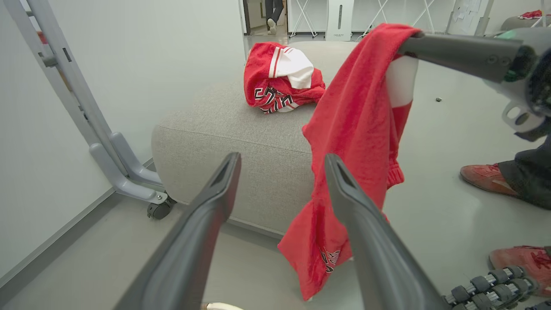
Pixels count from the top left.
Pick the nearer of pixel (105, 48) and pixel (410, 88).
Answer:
pixel (410, 88)
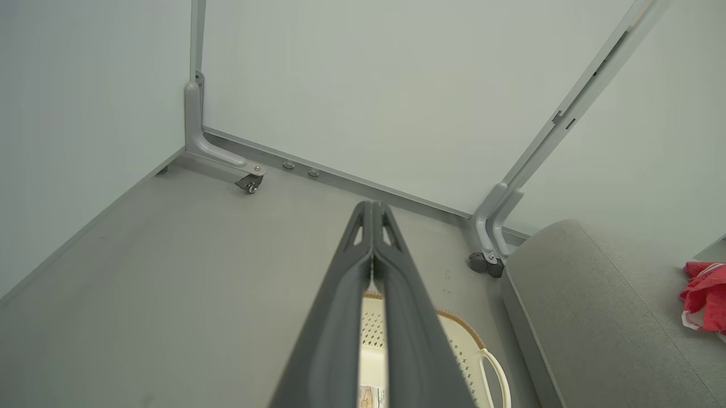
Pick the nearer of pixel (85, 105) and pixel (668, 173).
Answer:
pixel (85, 105)
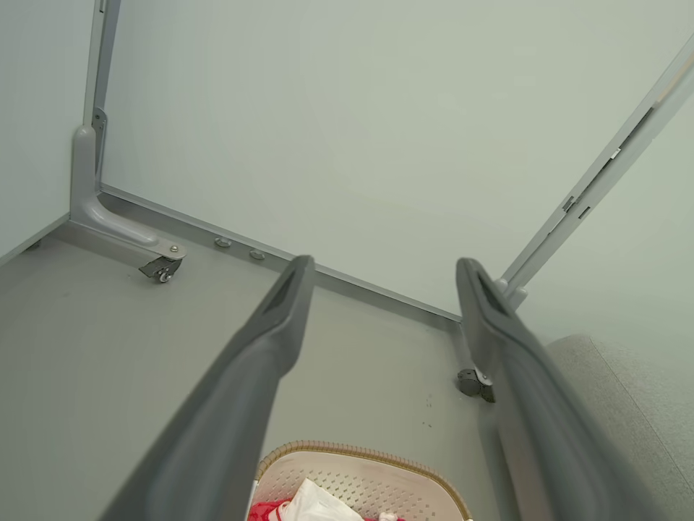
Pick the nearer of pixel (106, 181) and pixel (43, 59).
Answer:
pixel (43, 59)
